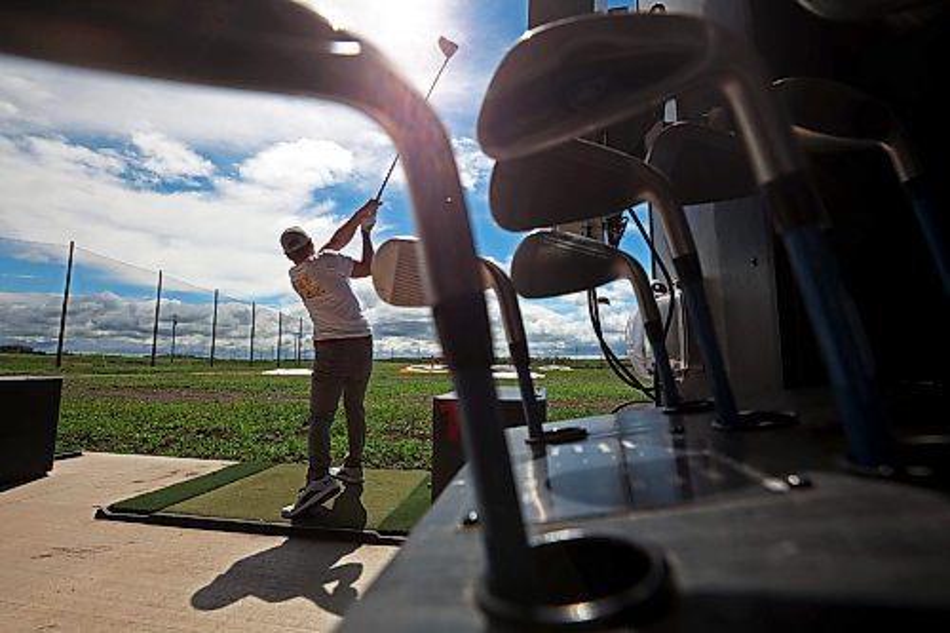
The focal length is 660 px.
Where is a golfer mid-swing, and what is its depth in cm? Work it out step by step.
Location: (335, 352)
Endpoints: (331, 497), (365, 204)
Span in the image = √((365 − 331)² + (497 − 204)²) = 295 px
Actual span ≈ 168.2 cm
Depth = focal length × actual span ÷ span in the image = 660 × 168.2 ÷ 295 = 376.3 cm
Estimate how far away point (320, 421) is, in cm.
364.1
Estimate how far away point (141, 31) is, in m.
0.574
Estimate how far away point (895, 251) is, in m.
1.524
